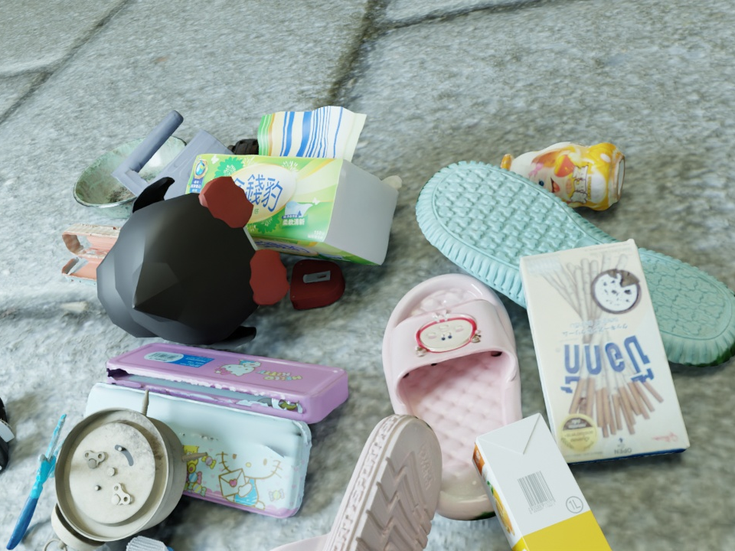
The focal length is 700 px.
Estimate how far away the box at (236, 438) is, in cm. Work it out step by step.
Opposite edges: (84, 408), (311, 446)
Actual size ~ 18.7 cm
Size in the image = sqrt((311 - 84)**2 + (446 - 408)**2) = 230 px
Distance from the camera = focal length * actual size / size in the image = 700 * 18.7 / 230 = 56.9 cm
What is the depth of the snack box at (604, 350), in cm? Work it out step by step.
Opposite edges: (580, 247), (623, 457)
Actual size ~ 15.0 cm
Size in the image = sqrt((623 - 580)**2 + (457 - 247)**2) = 214 px
Distance from the camera = focal length * actual size / size in the image = 700 * 15.0 / 214 = 49.1 cm
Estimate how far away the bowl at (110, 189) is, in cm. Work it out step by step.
Opposite edges: (174, 136), (109, 217)
Actual size ~ 13.4 cm
Size in the image = sqrt((174 - 109)**2 + (217 - 136)**2) = 104 px
Distance from the camera = focal length * actual size / size in the image = 700 * 13.4 / 104 = 90.2 cm
